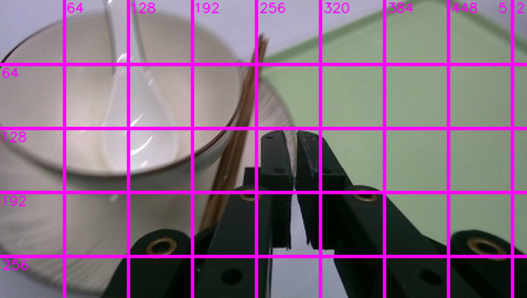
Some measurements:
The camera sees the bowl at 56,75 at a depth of six inches.
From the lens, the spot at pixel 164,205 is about seven inches away.
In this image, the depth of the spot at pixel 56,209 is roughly six inches.
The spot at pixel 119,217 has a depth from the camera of seven inches.
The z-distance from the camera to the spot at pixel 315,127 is nine inches.
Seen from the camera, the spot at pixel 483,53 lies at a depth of fourteen inches.
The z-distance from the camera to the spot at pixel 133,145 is six inches.
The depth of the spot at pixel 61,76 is six inches.
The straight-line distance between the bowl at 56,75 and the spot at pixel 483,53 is eighteen inches.
